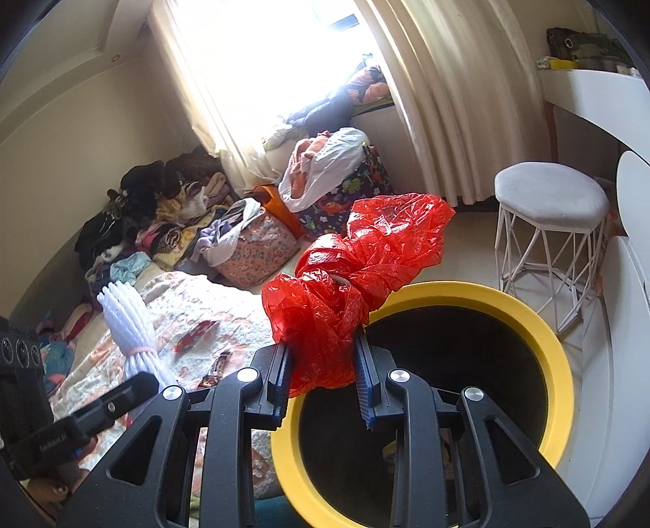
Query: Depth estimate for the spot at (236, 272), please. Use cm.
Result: Roughly 147 centimeters
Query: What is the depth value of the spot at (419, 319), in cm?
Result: Roughly 27 centimeters
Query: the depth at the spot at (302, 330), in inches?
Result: Roughly 4 inches
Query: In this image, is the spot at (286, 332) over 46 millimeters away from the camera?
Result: Yes
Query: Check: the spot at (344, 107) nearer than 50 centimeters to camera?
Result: No
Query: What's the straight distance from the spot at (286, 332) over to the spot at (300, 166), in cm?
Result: Roughly 112 centimeters
